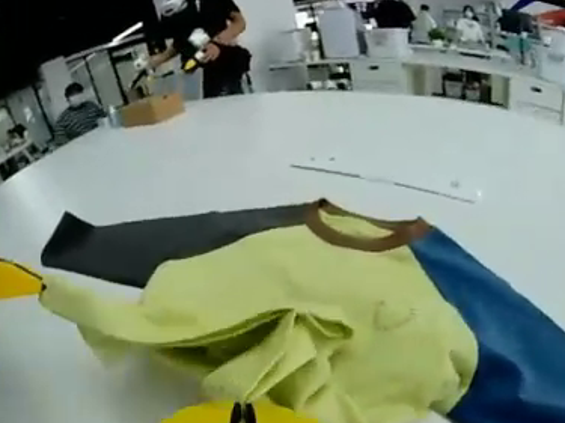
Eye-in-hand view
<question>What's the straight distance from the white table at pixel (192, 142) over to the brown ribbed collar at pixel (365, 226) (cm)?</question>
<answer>About 56.6 centimeters apart.</answer>
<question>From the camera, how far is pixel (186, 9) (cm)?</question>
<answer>It's 125.6 centimeters away.</answer>
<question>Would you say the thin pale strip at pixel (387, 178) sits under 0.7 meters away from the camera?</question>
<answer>Yes</answer>
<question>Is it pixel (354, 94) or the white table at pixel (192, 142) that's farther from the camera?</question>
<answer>Farther: pixel (354, 94)</answer>
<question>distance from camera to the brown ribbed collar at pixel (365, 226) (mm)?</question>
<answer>Somewhere near 329 millimeters.</answer>
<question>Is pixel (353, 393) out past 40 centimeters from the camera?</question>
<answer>No</answer>
